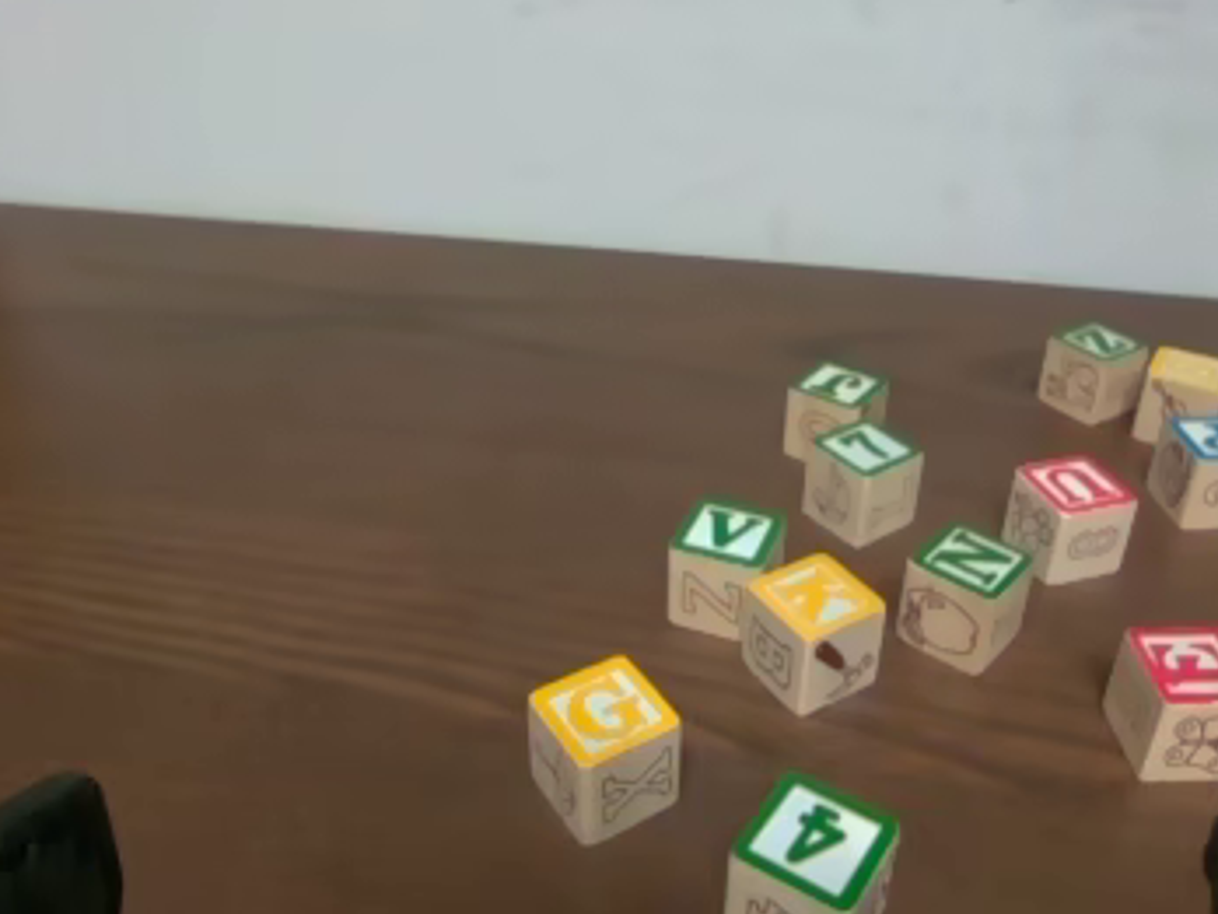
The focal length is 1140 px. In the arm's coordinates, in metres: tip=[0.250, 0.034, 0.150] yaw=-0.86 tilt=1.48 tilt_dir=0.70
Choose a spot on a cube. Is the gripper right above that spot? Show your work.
Cube: pixel (813, 852)
Going straight down, the gripper lands: below the picture
Error right in the picture ≈ 0.040 m
Error up in the picture ≈ 0.107 m
Picture right, in the arm's axes = (cos(yaw), sin(yaw)) = (cos(-0.86), sin(-0.86)) = (0.652, -0.758)
Picture up, in the arm's axes = (-sin(yaw), cos(yaw)) = (0.758, 0.652)
Move = error right × picture right + error up × picture up = 0.040 × (0.652, -0.758) + 0.107 × (0.758, 0.652) = (0.107, 0.039) m
Goal = tip + move = (0.250, 0.034) + (0.107, 0.039) = (0.357, 0.073) m
Length of the move = √(0.107² + 0.039²) = 0.114 m
Lined up (within 0.02 m)? 0.114 ≥ 0.02, so no
